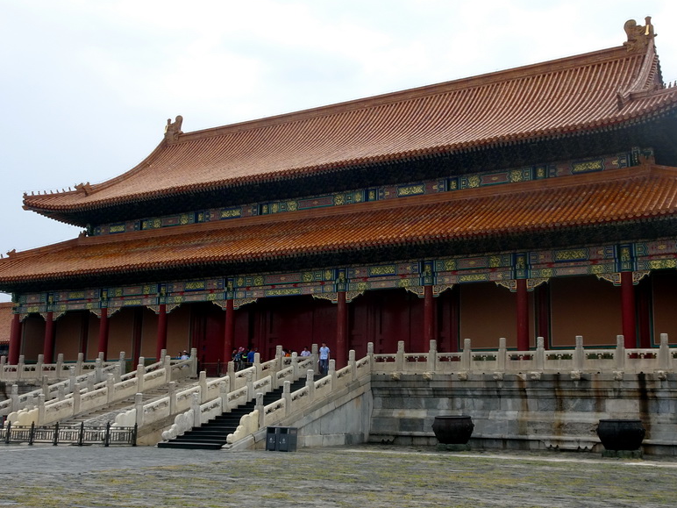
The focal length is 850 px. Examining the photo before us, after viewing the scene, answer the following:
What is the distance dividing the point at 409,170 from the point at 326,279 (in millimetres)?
4644

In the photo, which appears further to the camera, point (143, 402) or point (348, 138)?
point (348, 138)

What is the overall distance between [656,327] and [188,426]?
43.9 feet

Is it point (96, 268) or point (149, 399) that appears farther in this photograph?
point (96, 268)

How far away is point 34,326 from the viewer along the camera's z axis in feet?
119

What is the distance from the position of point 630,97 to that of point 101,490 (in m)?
19.8

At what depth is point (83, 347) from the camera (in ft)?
117

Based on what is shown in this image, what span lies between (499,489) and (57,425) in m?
12.9

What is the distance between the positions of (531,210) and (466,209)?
2.61m

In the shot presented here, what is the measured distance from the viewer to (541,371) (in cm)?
2078

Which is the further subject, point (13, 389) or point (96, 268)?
point (96, 268)

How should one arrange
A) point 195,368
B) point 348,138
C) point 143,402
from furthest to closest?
point 348,138
point 195,368
point 143,402

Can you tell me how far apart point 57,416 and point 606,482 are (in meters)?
16.1

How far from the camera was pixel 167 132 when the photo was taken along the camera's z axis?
1623 inches

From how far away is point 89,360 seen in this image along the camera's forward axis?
3533 cm

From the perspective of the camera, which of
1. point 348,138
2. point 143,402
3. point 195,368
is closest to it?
point 143,402

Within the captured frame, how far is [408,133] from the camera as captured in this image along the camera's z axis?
31.6 m

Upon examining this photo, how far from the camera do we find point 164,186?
3479 centimetres

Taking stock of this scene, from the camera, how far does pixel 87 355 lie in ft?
116

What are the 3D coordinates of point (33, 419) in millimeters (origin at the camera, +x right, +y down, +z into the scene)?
(-8076, 4396, 22693)

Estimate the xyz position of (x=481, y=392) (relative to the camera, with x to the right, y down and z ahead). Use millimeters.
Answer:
(3683, 3559, 21631)

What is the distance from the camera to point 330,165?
29379mm

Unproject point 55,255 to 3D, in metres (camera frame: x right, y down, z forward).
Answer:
(-11.91, 0.08, 36.11)
